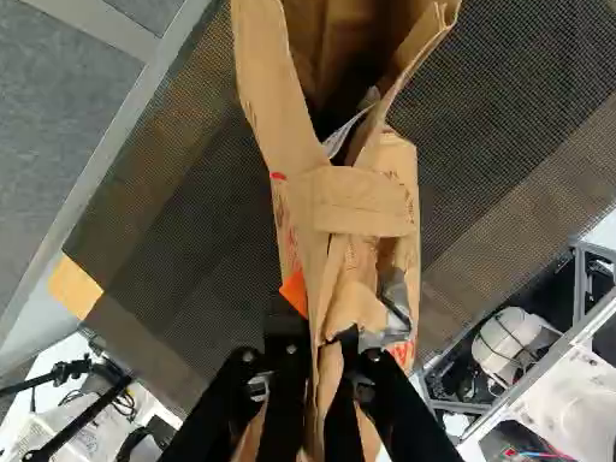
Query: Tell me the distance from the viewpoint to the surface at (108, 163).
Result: I'd estimate 51.3 centimeters.
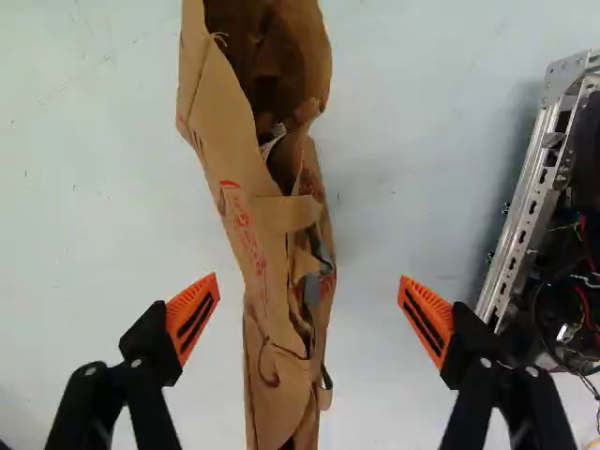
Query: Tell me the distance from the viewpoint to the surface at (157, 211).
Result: I'd estimate 41.9 centimeters.
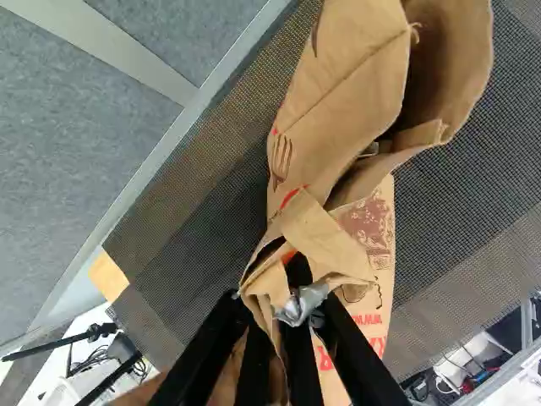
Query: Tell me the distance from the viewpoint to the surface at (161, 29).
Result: I'd estimate 25.0 centimeters.
